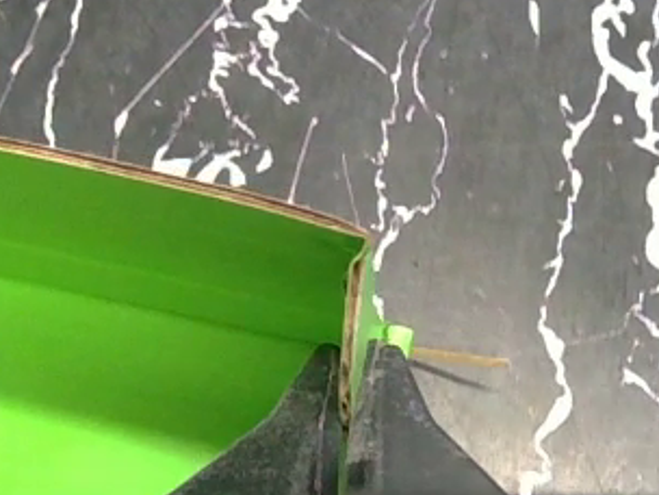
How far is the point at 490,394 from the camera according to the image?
22.3 cm

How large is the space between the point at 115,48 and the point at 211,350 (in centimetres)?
9.1

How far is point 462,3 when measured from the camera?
0.261 m

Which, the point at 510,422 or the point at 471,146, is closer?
the point at 510,422

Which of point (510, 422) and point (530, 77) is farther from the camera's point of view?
point (530, 77)

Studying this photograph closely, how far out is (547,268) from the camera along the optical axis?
23.4 centimetres

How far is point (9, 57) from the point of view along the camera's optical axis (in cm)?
25.8

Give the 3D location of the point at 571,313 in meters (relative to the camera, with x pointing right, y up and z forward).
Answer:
(0.060, -0.016, 0.229)

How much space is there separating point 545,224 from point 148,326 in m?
0.101

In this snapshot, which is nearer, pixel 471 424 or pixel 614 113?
pixel 471 424

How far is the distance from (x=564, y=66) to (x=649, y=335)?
7.7 centimetres

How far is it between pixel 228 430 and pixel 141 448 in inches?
0.77

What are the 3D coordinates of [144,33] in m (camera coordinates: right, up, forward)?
(-0.050, 0.058, 0.260)

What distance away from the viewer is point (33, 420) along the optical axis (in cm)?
21.8

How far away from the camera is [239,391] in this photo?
219mm

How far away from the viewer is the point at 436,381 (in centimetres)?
22.5

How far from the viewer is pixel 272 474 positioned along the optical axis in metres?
0.091

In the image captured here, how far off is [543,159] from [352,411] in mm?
149

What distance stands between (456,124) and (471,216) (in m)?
0.026

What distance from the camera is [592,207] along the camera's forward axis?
239 mm

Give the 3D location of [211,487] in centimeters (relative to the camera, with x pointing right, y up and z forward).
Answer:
(-1.1, -2.2, 8.9)
